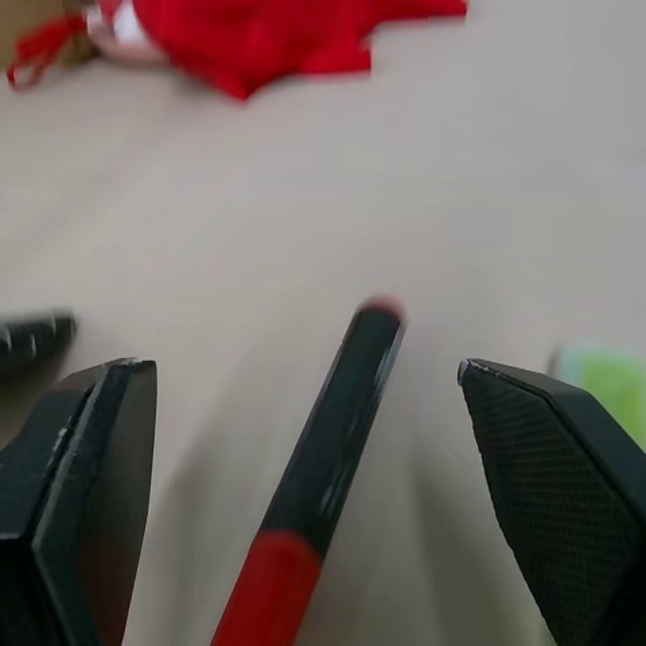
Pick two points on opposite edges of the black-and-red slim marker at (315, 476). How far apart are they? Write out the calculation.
True size ≈ 1.5 cm
Edges: (287, 465), (348, 490)
Size in pixels = sqrt((348 - 287)^2 + (490 - 465)^2) = 66 px
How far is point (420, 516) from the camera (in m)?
0.133
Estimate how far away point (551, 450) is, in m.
0.071
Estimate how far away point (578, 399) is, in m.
0.073
